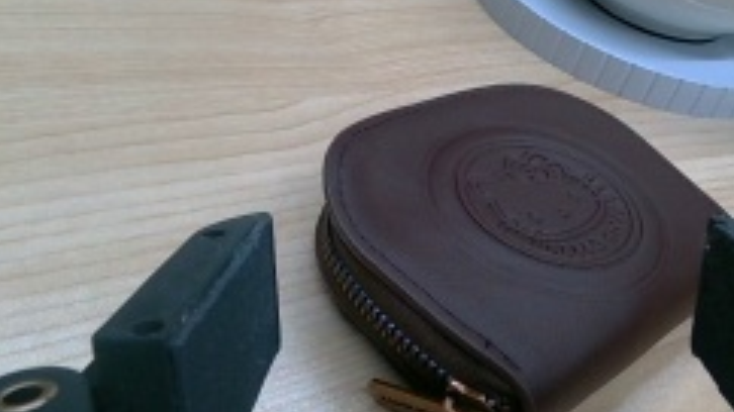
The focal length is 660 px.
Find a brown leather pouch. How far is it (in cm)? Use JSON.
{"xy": [511, 225], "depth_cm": 15.5}
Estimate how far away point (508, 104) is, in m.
0.195
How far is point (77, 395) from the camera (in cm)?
6.4
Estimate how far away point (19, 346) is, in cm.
13.9
